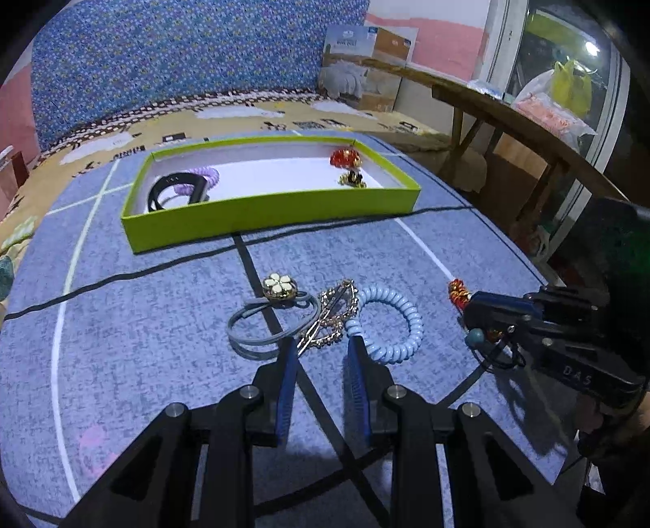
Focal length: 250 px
Estimate the camera's range to the spot at pixel (382, 477).
[a] 4.4cm
[b] 2.1cm
[c] 9.1cm
[d] 1.0cm
c
How much distance separates the camera from the spot at pixel (315, 324)?
[a] 14.3cm
[b] 2.7cm
[c] 4.7cm
[d] 8.2cm
a
how far apart the spot at pixel (360, 126) and the spot at pixel (191, 457)
[a] 98.8cm
[b] 46.0cm
a
What's the distance to the spot at pixel (138, 416) from the camera position?
[a] 14.2cm
[b] 5.4cm
[c] 23.2cm
[d] 8.7cm
d
How far is the spot at pixel (447, 186) from me, looking through this camera?
[a] 22.1cm
[b] 14.0cm
[c] 35.1cm
c
The spot at pixel (360, 126) — depth?
[a] 302.1cm
[b] 79.8cm
[c] 155.3cm
b
Find the depth of the spot at pixel (191, 457).
[a] 9.8cm
[b] 5.6cm
b
Estimate how far the spot at pixel (138, 416) lies from the spot at pixel (447, 186) in the physical scene.
[a] 45.6cm
[b] 95.6cm
a
